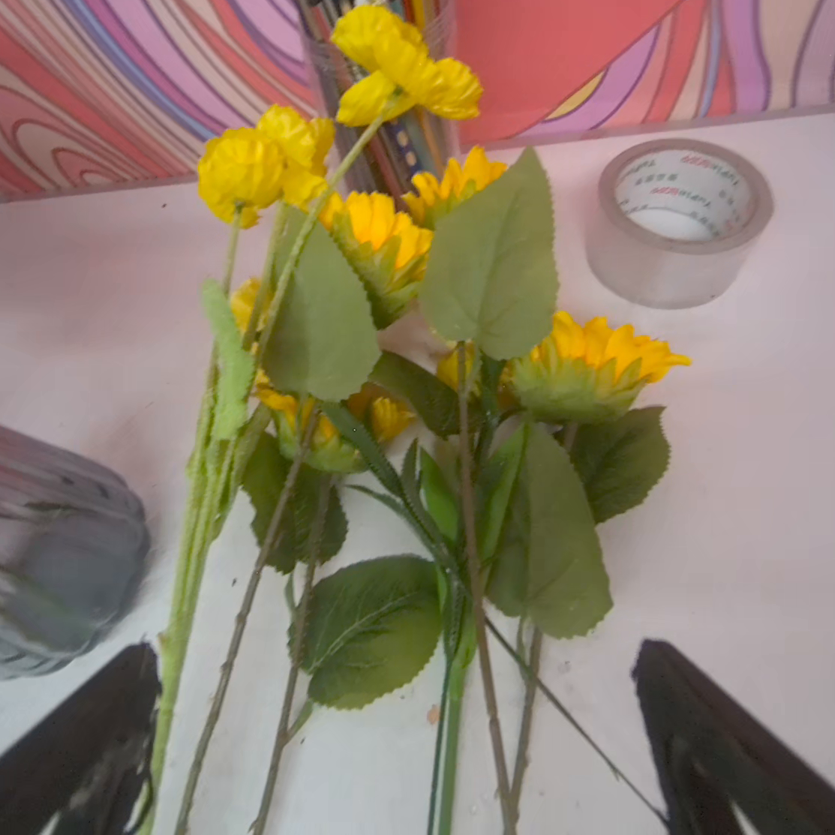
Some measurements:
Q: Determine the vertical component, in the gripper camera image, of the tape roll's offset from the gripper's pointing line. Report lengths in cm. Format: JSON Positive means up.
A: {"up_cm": 3.4}
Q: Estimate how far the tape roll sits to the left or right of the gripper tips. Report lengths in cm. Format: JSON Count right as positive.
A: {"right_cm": 20.1}
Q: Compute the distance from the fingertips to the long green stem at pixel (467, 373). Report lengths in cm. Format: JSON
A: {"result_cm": 17.6}
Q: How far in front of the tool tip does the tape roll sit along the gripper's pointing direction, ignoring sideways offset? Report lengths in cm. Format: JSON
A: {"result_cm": 31.1}
